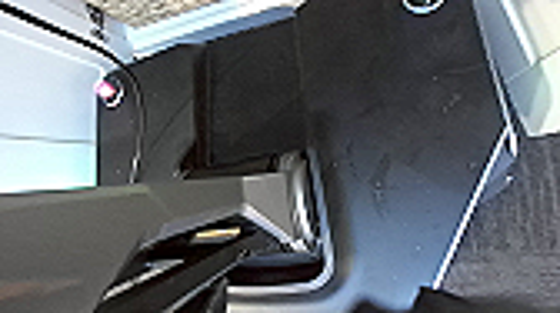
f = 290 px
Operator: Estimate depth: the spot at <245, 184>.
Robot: Estimated at 0.249 metres.
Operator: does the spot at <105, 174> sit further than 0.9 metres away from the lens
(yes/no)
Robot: no
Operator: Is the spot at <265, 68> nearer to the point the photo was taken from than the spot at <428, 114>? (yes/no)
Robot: no
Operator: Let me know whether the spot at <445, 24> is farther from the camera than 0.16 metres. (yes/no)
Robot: yes
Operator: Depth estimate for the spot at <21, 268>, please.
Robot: Maybe 0.093 metres.
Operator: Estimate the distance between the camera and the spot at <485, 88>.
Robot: The spot at <485, 88> sits about 0.345 metres away.
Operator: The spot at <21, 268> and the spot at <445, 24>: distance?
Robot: About 0.458 metres.
